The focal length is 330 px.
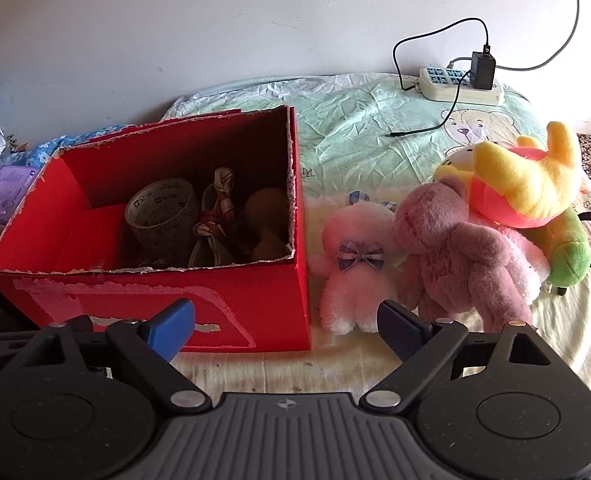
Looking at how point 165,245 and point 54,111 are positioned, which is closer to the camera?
point 165,245

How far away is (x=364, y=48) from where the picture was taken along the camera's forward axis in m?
0.562

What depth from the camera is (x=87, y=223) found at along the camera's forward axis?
1.110 feet

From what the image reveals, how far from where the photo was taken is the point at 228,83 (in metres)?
0.624

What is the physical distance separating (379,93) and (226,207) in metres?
0.387

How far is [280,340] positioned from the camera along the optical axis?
252mm

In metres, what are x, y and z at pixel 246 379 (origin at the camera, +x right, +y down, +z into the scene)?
(-0.040, 0.116, 0.258)

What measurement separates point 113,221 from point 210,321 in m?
0.194

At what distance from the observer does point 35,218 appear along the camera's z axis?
0.272 m

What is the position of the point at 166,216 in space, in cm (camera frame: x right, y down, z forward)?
(-15.6, -2.7, 38.1)

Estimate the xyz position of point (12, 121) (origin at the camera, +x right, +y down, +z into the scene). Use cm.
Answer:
(-81.5, -32.6, 65.0)

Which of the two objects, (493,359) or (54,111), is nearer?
(493,359)

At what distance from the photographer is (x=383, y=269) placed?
0.867 ft

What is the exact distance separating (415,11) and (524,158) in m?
0.468

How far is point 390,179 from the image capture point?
0.401 metres

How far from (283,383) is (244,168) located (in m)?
0.218

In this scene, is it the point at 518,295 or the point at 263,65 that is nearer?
the point at 518,295

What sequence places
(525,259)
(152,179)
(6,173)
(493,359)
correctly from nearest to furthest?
(493,359)
(525,259)
(152,179)
(6,173)

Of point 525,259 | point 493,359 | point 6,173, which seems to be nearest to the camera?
point 493,359

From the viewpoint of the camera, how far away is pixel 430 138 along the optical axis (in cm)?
45.0

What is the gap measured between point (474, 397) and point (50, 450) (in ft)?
0.257

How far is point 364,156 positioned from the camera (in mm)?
437

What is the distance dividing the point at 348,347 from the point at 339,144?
0.296 m
